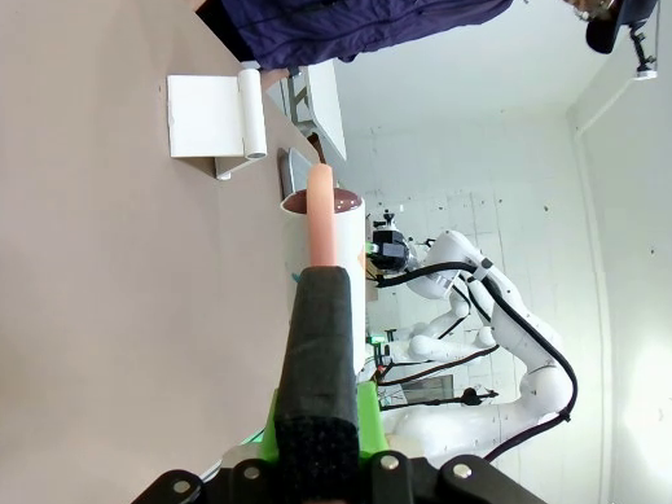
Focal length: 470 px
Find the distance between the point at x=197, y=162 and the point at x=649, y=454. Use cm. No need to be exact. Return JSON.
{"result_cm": 327}
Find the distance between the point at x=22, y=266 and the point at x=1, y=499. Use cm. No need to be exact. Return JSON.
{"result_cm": 15}
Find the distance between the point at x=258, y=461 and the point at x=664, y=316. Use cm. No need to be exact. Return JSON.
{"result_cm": 301}
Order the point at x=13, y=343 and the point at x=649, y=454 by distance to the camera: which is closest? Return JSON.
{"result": "point at x=13, y=343"}
